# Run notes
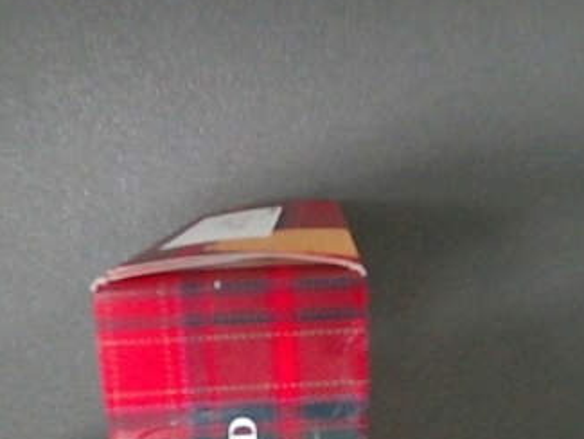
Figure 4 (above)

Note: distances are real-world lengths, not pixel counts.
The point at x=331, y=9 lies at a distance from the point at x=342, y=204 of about 5.5 cm.
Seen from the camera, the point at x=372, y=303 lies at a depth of 20.8 cm.
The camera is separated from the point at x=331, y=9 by 20.3 cm.
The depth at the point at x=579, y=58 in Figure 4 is 20.6 cm.
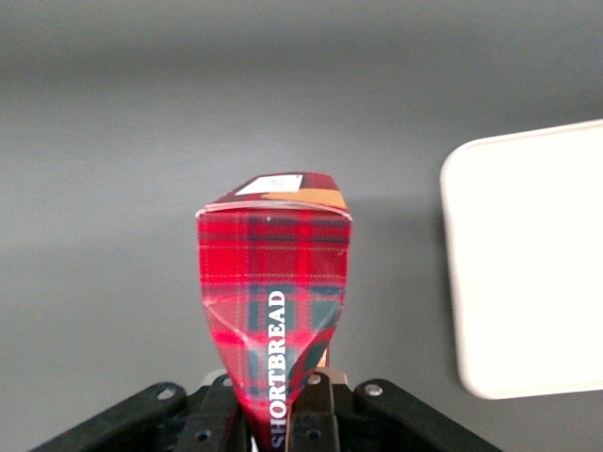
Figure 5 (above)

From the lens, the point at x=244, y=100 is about 36.2 cm away.
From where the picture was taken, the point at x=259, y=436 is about 9.5 cm away.
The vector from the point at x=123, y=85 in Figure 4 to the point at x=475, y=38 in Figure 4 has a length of 10.1 cm.
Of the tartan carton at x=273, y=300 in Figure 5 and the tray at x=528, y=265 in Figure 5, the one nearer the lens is the tartan carton.
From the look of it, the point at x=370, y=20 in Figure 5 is 34.4 cm from the camera.
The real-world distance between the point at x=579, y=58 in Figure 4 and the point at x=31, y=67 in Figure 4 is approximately 15.6 cm.
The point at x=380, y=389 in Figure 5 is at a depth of 10.7 cm.
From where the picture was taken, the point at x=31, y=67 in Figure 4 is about 20.2 cm away.
